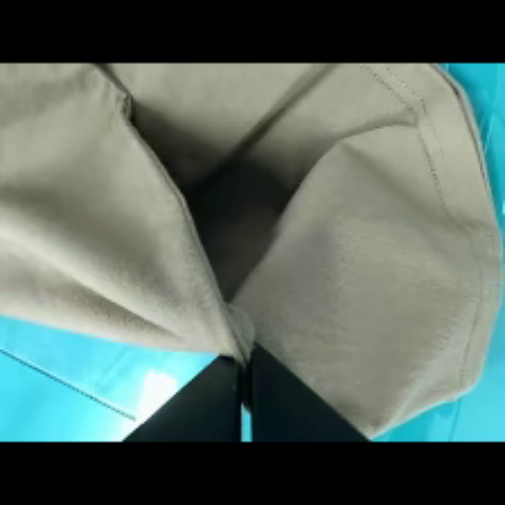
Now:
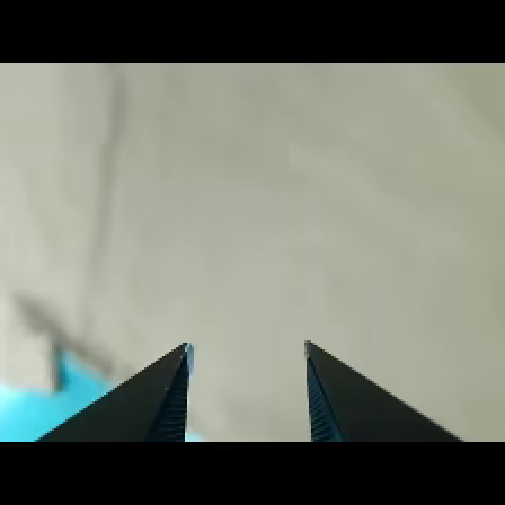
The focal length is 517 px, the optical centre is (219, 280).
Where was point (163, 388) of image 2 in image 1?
on the gripper
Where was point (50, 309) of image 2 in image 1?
out of view
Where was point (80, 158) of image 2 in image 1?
out of view
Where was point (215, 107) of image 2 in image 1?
out of view
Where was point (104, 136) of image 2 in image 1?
out of view
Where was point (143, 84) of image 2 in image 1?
out of view
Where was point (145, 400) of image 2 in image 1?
on the gripper
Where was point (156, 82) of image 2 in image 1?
out of view
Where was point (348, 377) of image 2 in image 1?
on the gripper
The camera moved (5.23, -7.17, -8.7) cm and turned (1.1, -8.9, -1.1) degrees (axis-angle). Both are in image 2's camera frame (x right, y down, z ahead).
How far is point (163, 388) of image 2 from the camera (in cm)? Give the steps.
In image 1: it moves with the camera, so can't triangulate
Depth ≈ 13.0 cm
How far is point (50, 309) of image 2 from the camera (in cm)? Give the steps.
In image 1: out of view, so can't triangulate
Depth ≈ 49.3 cm
